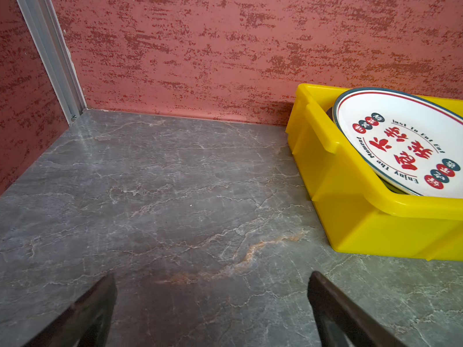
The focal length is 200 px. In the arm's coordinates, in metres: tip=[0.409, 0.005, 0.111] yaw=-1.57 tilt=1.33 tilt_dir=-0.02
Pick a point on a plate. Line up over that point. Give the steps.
Plate: pixel (429, 152)
Spot straight below the gripper: (201, 340)
Gap right in the image ≈ 0.289 m
Gap up in the image ≈ 0.167 m
Image right, in the arm's axes = (cos(yaw), sin(yaw)) = (cos(-1.57), sin(-1.57)) = (0.001, -1.000)
Image up, in the arm's axes = (-sin(yaw), cos(yaw)) = (1.000, 0.001)
Move = gap right × image right + gap up × image up = 0.289 × (0.001, -1.000) + 0.167 × (1.000, 0.001) = (0.167, -0.289) m
Goal = tip + move = (0.409, 0.005) + (0.167, -0.289) = (0.576, -0.284) m
Distance to move = √(0.167² + (-0.289)²) = 0.334 m
Lined up before the move (within 0.02 m)? 0.334 ≥ 0.02, so no
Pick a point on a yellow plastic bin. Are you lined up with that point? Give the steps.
Yellow plastic bin: pixel (379, 222)
Spot straight below the gripper: (201, 340)
Gap right in the image ≈ 0.153 m
Gap up in the image ≈ 0.065 m
Image right, in the arm's axes = (cos(yaw), sin(yaw)) = (cos(-1.57), sin(-1.57)) = (0.001, -1.000)
Image up, in the arm's axes = (-sin(yaw), cos(yaw)) = (1.000, 0.001)
Move = gap right × image right + gap up × image up = 0.153 × (0.001, -1.000) + 0.065 × (1.000, 0.001) = (0.065, -0.153) m
Goal = tip + move = (0.409, 0.005) + (0.065, -0.153) = (0.474, -0.148) m
Distance to move = √(0.065² + (-0.153)²) = 0.166 m
Lined up (within 0.02 m)? 0.166 ≥ 0.02, so no
